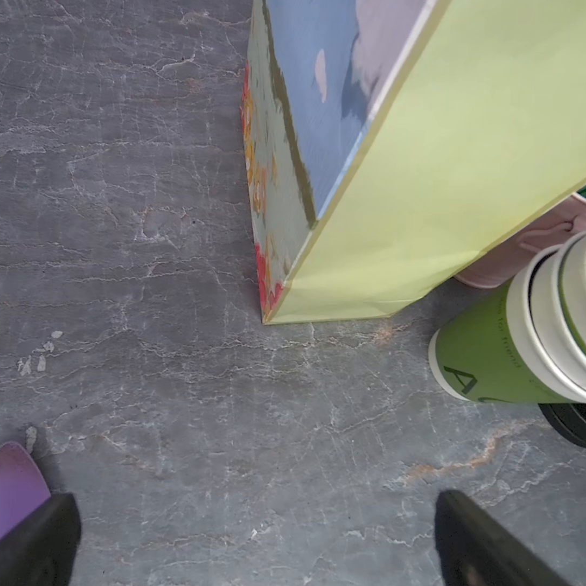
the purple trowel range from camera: 22.1 centimeters
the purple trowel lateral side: left
